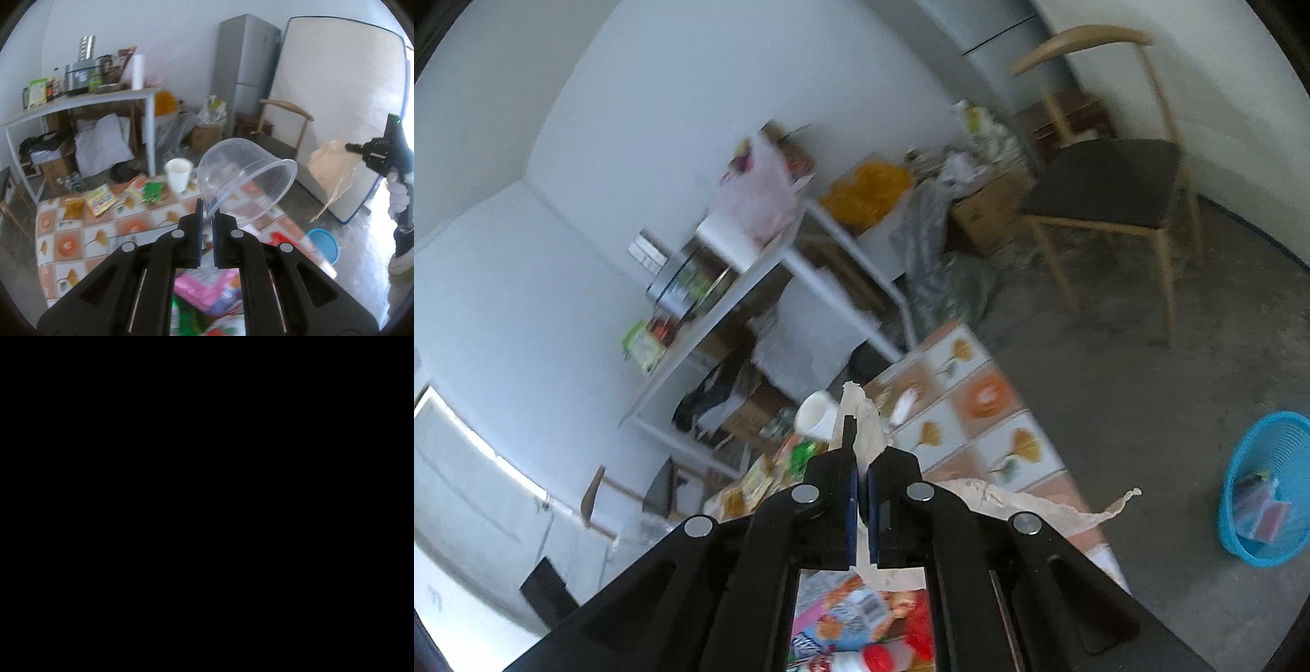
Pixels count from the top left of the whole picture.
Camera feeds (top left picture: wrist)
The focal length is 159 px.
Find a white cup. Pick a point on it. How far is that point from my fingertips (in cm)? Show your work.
Where the fingertips would meet: pixel (208, 205), depth ~ 13.1 cm
White cup: pixel (178, 174), depth ~ 42.5 cm
Forward = object depth - fingertip depth = 42.5 - 13.1 = 29.4 cm
Right of the fingertips ~ -8.0 cm
Down from the fingertips ~ -0.7 cm
Total distance = sqrt(forward**2 + right**2 + down**2) = sqrt(29.4**2 + (-8.0)**2 + (-0.7)**2) = 30.5 cm
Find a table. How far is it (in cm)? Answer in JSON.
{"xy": [103, 232], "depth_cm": 30.3}
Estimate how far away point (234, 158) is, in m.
0.105
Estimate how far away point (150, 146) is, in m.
0.885
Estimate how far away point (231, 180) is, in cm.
9.2
